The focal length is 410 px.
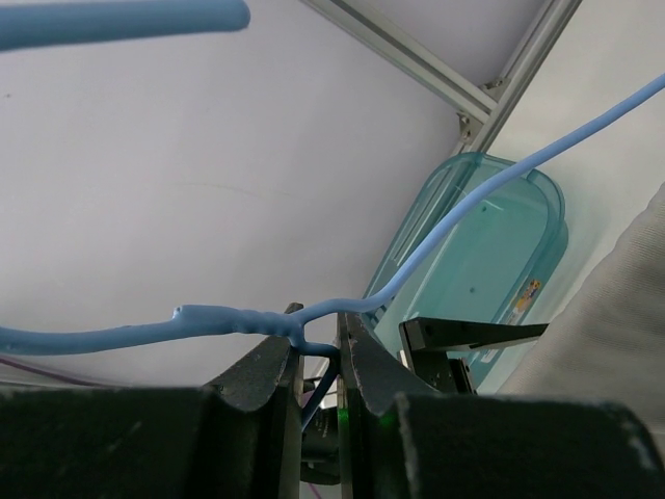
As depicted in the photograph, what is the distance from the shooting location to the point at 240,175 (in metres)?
0.627

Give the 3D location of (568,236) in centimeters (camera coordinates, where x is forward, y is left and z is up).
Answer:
(52.4, -30.7, 2.2)

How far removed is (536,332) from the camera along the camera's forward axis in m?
0.292

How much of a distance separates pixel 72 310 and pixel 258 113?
42.9 cm

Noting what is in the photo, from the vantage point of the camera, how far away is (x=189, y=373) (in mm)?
785

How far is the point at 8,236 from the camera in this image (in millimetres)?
562

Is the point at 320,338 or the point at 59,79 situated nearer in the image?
the point at 59,79

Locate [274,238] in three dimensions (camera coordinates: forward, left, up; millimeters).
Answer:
(700, 99, 25)

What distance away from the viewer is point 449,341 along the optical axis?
0.912 feet

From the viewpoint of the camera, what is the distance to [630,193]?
47.9 cm

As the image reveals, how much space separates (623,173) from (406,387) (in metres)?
0.554

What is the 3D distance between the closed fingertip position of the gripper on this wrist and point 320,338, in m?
0.728

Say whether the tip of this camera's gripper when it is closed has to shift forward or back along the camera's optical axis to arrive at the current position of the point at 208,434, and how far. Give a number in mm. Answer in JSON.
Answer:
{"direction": "back", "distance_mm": 112}

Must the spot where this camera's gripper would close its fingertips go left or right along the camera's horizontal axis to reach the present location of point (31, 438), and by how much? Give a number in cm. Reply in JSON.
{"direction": "left", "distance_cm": 1.9}

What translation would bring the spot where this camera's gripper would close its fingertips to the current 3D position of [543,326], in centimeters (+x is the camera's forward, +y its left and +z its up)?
(14.6, -15.8, -3.4)

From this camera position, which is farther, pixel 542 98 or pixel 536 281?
pixel 542 98

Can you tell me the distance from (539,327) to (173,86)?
20.36 inches

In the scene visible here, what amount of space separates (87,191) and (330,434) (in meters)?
0.492

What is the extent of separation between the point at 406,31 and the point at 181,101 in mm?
344

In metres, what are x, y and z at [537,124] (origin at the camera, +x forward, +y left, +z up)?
(0.616, -0.313, 0.196)

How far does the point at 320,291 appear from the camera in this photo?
790mm

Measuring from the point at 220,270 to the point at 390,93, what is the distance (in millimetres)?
403

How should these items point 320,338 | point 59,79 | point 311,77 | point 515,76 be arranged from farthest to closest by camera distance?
1. point 320,338
2. point 515,76
3. point 311,77
4. point 59,79

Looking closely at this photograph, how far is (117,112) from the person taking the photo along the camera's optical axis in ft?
1.748

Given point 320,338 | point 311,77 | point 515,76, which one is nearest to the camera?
point 311,77

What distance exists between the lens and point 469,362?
0.497 m

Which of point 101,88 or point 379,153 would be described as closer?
point 101,88
